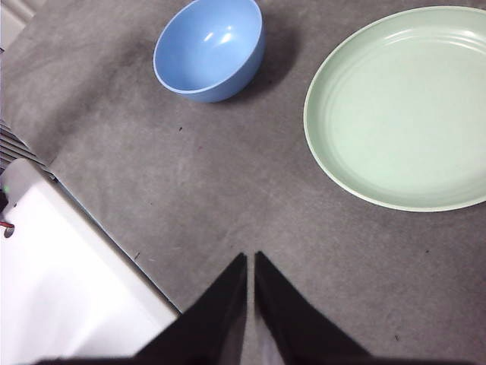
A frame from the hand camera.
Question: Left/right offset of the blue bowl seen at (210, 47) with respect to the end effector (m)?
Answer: left by 0.050 m

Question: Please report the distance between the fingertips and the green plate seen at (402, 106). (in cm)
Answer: 27.2 cm

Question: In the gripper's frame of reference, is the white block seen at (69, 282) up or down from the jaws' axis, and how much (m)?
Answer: down by 0.186 m

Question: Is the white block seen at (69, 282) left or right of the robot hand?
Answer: left

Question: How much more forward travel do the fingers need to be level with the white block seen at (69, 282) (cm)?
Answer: 23.2 cm

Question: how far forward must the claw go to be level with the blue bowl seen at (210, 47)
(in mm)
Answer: 376 mm

